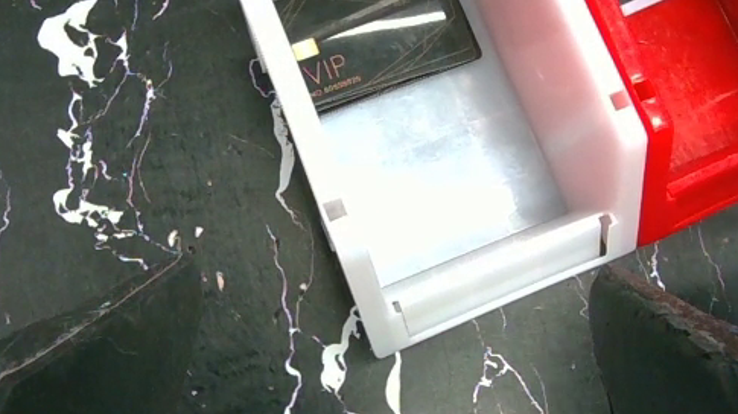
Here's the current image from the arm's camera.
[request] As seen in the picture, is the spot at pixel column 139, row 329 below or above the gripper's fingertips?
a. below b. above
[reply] a
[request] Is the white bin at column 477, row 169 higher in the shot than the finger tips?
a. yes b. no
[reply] a
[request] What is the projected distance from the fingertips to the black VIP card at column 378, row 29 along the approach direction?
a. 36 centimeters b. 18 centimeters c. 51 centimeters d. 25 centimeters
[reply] b
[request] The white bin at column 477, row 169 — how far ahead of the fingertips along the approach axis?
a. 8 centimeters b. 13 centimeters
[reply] b
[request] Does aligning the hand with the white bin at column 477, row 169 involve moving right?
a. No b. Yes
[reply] b
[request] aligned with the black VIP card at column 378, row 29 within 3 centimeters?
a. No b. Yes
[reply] a
